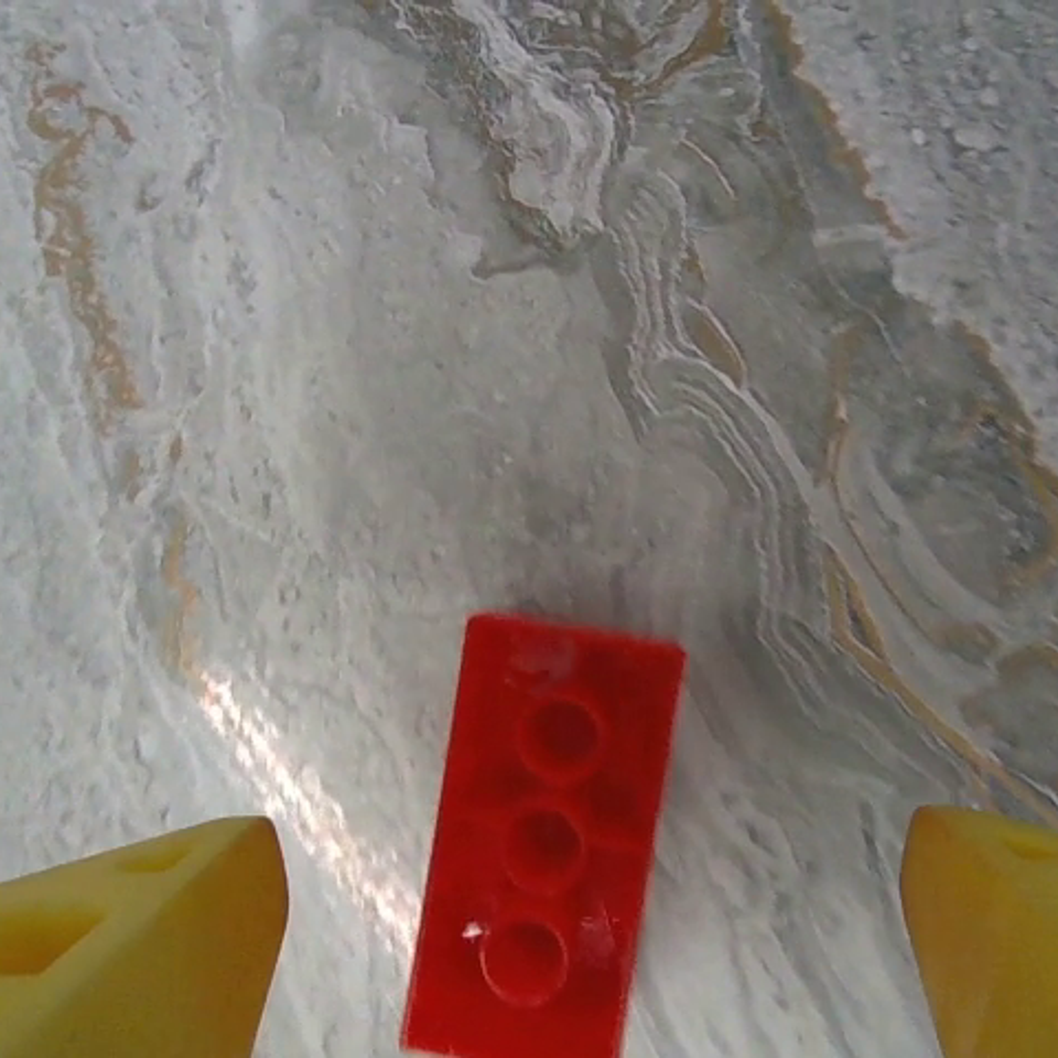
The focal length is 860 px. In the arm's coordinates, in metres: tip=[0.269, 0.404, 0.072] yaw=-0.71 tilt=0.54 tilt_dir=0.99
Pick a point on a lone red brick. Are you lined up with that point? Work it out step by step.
Lone red brick: pixel (545, 838)
Spot straight below the gripper: (612, 797)
Offset right in the picture ≈ -0.010 m
Offset up in the picture ≈ -0.006 m
Picture right, in the arm's axes = (cos(yaw), sin(yaw)) = (cos(-0.71), sin(-0.71)) = (0.758, -0.652)
Picture up, in the arm's axes = (-sin(yaw), cos(yaw)) = (0.652, 0.758)
Move = offset right × picture right + offset up × picture up = -0.010 × (0.758, -0.652) + (-0.006) × (0.652, 0.758) = (-0.011, 0.002) m
Goal = tip + move = (0.269, 0.404) + (-0.011, 0.002) = (0.258, 0.406) m
Length of the move = √((-0.011)² + 0.002²) = 0.011 m
Lined up (within 0.02 m)? 0.011 < 0.02, so yes
